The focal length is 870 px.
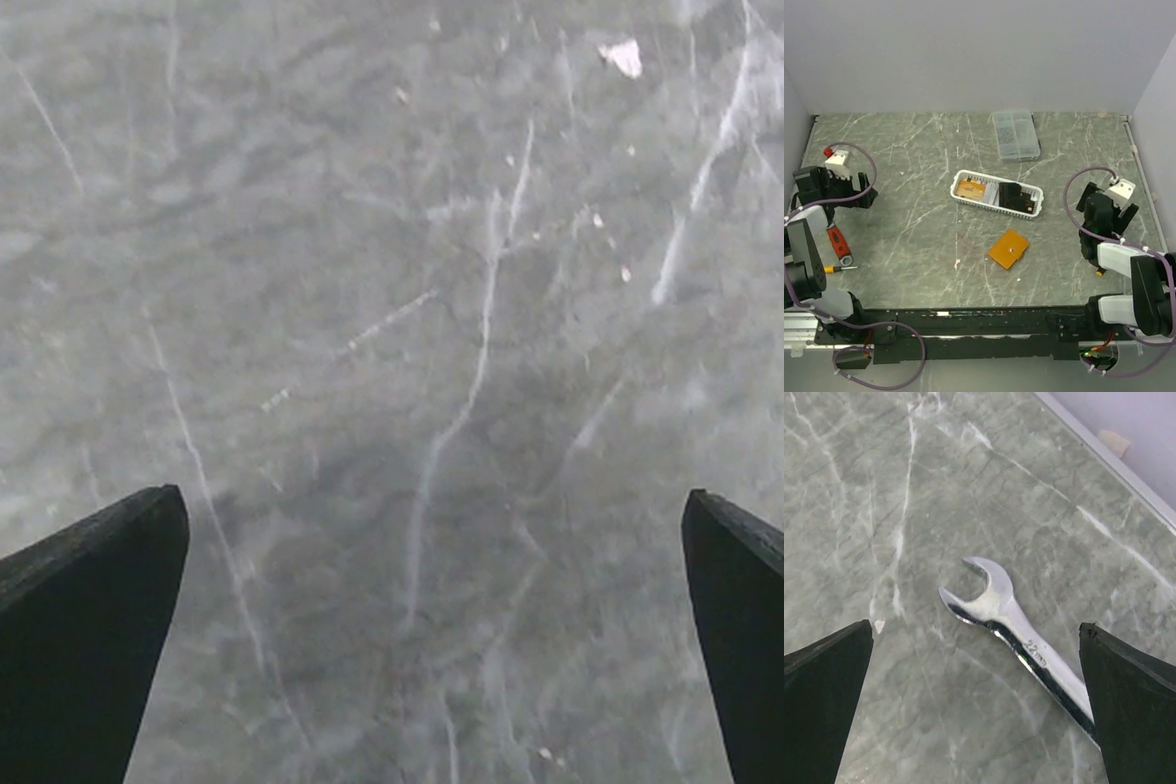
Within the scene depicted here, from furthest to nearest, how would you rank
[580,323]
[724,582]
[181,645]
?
[580,323] > [181,645] > [724,582]

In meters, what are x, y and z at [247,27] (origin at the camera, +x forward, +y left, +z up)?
(0.227, 0.036, 0.093)

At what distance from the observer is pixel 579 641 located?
0.677ft

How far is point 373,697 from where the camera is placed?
20.1cm

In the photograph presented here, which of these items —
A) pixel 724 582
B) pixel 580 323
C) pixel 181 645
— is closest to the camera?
pixel 724 582

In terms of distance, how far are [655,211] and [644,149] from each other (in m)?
0.017

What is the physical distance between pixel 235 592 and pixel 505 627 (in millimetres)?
64

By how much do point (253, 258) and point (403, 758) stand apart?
12.4cm

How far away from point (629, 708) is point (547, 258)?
11.4cm

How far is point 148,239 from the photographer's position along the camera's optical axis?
0.707 feet

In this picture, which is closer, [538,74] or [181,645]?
[181,645]

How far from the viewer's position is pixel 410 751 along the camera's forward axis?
19.9 cm

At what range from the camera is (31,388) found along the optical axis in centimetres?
20.7

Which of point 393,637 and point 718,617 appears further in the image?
point 393,637

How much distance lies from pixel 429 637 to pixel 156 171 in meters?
0.130

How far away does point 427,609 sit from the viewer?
20.5cm

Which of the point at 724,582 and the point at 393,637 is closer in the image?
the point at 724,582

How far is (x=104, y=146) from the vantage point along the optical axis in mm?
219

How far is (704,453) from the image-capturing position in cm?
21.7

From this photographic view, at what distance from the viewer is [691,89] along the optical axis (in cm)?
23.5

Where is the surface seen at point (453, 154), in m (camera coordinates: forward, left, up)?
(0.226, -0.016, 0.061)

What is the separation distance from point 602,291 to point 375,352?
61mm

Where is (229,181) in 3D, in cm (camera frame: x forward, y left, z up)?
(22.0, 3.9, 5.2)
